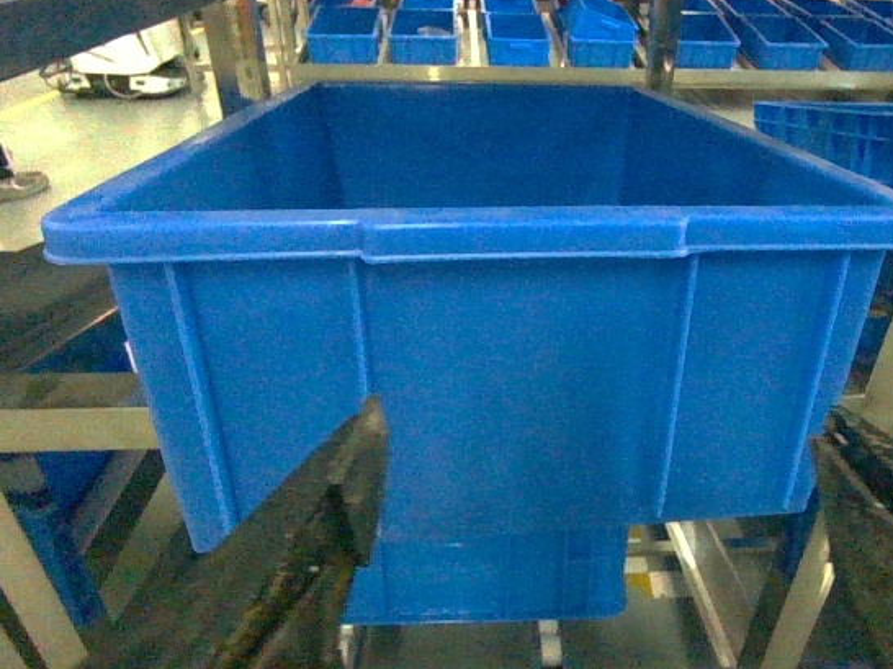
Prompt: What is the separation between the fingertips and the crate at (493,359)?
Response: approx 17.9 cm

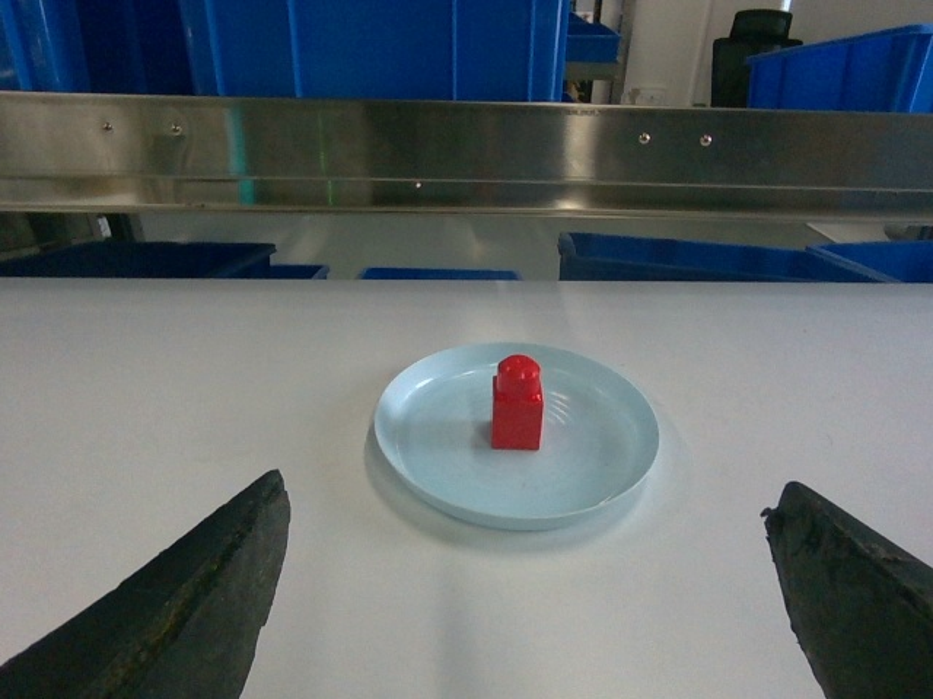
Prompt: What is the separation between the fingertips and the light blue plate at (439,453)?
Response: approx 27.0 cm

